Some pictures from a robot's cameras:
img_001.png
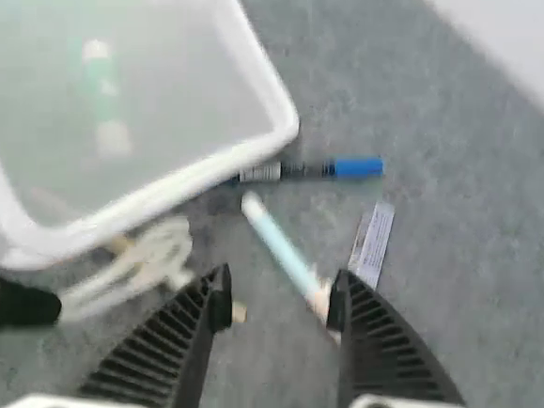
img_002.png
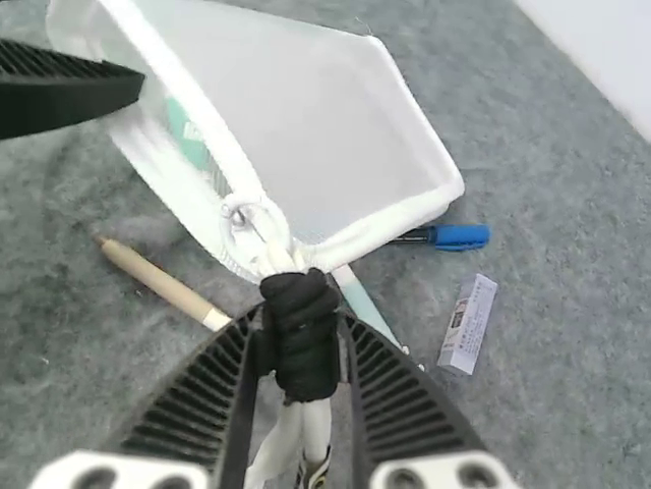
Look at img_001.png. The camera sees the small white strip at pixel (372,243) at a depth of 29.0 centimeters.
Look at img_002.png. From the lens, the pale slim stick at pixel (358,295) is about 26.8 centimeters away.
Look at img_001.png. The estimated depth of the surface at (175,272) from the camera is 24.9 centimeters.
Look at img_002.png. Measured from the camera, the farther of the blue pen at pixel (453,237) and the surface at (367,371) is the blue pen at pixel (453,237).
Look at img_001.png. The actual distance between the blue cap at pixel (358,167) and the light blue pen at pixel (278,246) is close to 8.6 centimeters.
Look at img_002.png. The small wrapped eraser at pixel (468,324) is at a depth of 28.2 centimeters.
